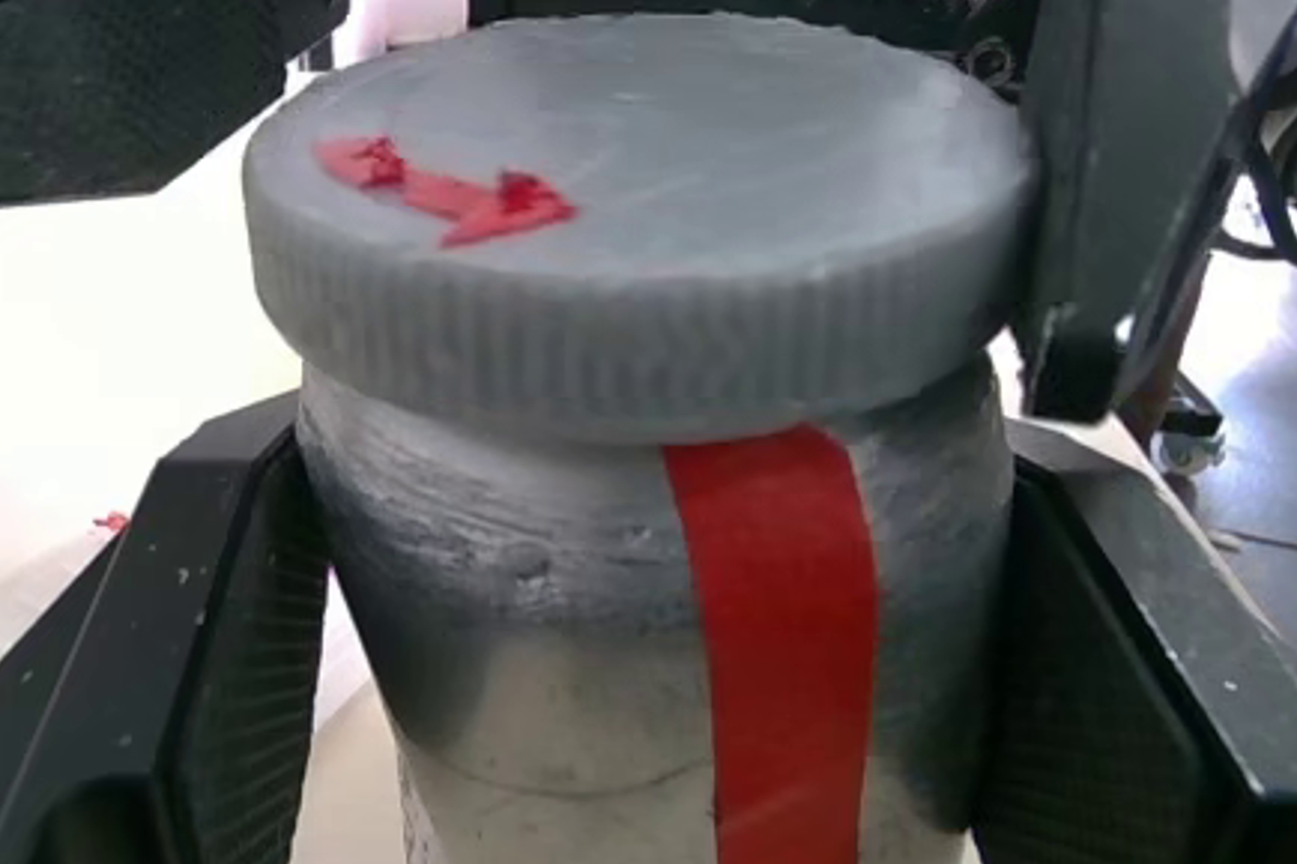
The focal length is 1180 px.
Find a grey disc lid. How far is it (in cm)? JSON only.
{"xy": [793, 246], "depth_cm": 5.9}
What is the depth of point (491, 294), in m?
0.060
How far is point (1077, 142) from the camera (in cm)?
6.3
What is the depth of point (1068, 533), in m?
0.072
